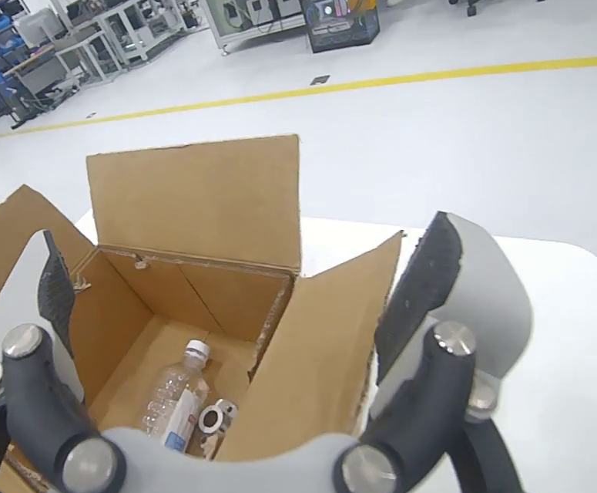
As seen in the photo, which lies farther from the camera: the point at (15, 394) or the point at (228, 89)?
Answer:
The point at (228, 89)
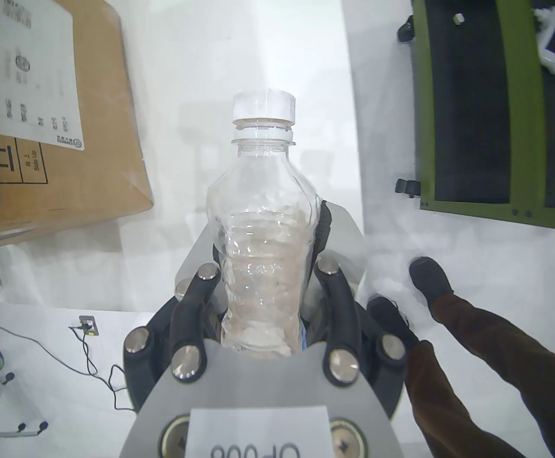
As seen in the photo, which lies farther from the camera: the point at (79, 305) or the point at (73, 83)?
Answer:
The point at (79, 305)
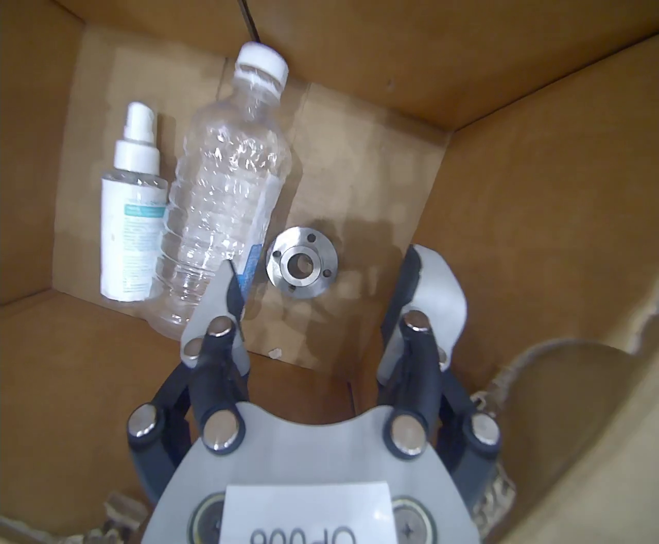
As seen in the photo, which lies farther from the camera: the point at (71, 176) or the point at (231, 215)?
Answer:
The point at (71, 176)
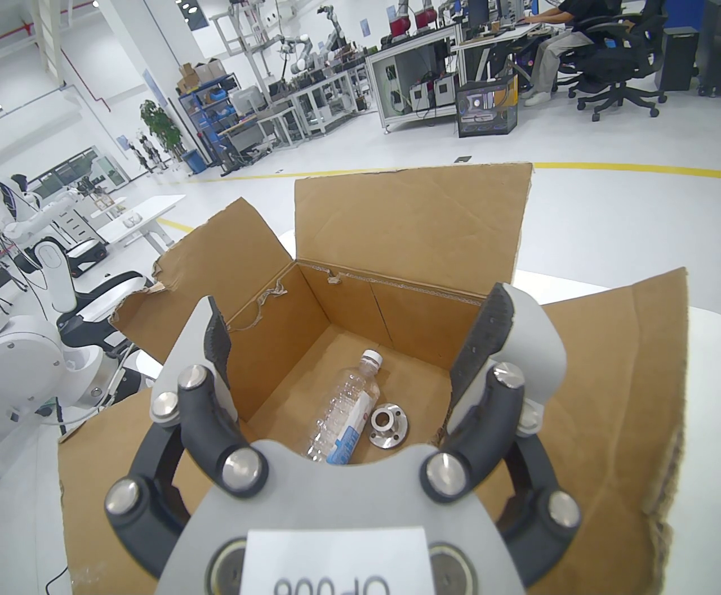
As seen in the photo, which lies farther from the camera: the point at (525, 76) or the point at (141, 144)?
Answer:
The point at (141, 144)
